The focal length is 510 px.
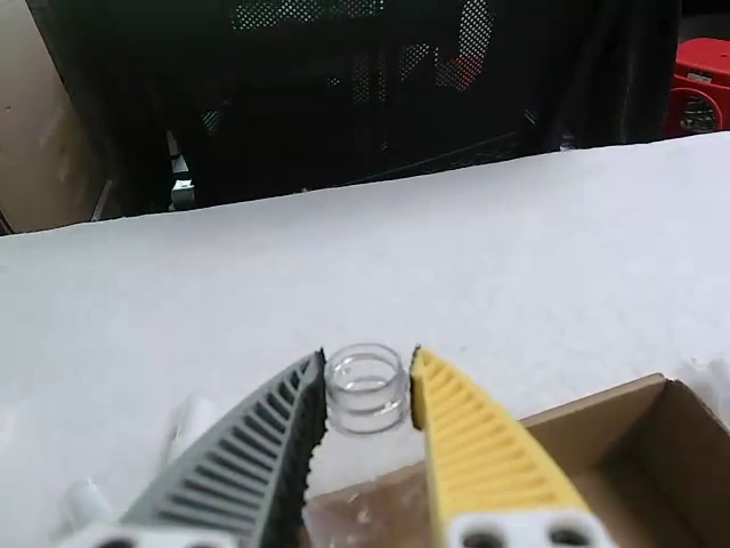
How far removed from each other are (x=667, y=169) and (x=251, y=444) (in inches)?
18.14

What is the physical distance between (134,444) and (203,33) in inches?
14.63

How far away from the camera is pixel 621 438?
0.755 feet

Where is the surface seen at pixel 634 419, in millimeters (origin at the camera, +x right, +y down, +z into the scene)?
(116, 61, 222)

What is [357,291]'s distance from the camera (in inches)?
14.58

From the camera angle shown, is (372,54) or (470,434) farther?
(372,54)

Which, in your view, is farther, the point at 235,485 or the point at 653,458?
the point at 653,458

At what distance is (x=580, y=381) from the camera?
28.9cm

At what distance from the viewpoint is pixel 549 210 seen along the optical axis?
416mm

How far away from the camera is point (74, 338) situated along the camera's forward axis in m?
0.353

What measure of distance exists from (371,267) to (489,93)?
305 mm

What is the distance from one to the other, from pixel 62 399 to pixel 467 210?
12.61 inches

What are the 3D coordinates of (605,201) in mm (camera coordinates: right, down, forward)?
(193, -61, 417)

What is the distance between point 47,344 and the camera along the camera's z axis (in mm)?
352

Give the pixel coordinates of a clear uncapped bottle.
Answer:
[366,391]

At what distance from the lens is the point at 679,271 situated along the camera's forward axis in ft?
1.141

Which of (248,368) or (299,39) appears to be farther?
(299,39)

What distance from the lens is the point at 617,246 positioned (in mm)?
374
